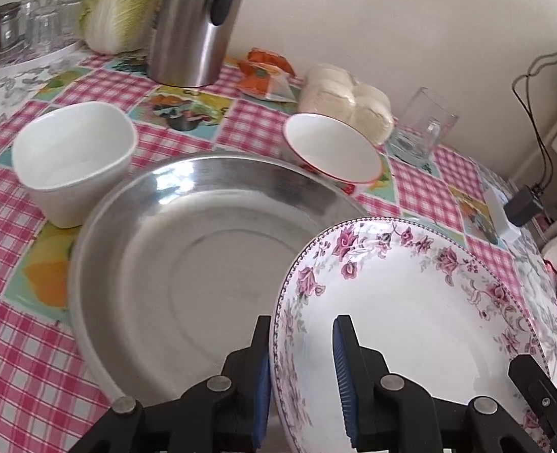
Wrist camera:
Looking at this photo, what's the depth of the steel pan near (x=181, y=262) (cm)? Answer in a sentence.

In camera coordinates, the steel pan near (x=181, y=262) has a depth of 20.9 centimetres.

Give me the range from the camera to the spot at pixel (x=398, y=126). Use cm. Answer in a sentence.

The distance between the lens and the spot at pixel (x=398, y=126) is 47.0 centimetres.

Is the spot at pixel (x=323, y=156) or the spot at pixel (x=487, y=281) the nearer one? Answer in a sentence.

Weighing the spot at pixel (x=323, y=156) against the spot at pixel (x=487, y=281) for camera distance, the nearer is the spot at pixel (x=487, y=281).

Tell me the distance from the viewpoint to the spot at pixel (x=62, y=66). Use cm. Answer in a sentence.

The spot at pixel (x=62, y=66) sits 37.4 centimetres from the camera.

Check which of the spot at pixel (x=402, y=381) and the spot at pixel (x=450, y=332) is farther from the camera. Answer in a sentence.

Out of the spot at pixel (x=402, y=381) and the spot at pixel (x=450, y=332), the one further from the camera is the spot at pixel (x=450, y=332).

